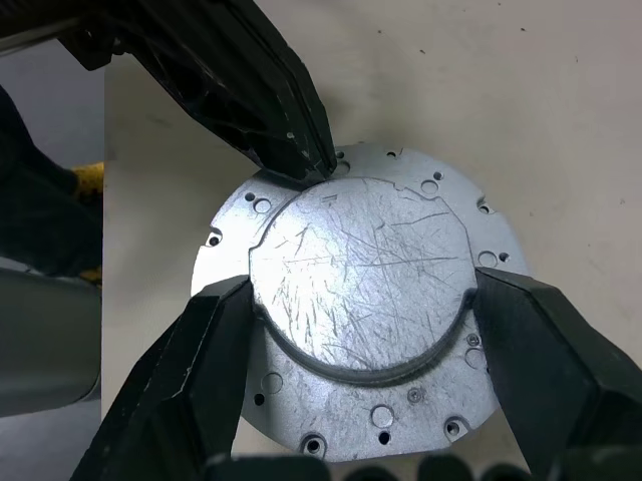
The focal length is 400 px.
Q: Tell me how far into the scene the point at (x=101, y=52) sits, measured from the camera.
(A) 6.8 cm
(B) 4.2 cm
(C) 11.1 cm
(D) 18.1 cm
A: (C)
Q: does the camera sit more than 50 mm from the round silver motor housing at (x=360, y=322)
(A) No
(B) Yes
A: (B)
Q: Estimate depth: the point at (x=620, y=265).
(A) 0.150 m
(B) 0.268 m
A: (A)
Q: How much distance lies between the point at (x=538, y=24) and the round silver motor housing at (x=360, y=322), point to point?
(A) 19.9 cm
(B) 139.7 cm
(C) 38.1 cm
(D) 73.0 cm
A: (A)
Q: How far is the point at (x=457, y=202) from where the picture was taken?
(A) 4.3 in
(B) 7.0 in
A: (A)
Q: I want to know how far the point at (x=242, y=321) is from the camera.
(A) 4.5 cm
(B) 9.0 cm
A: (B)
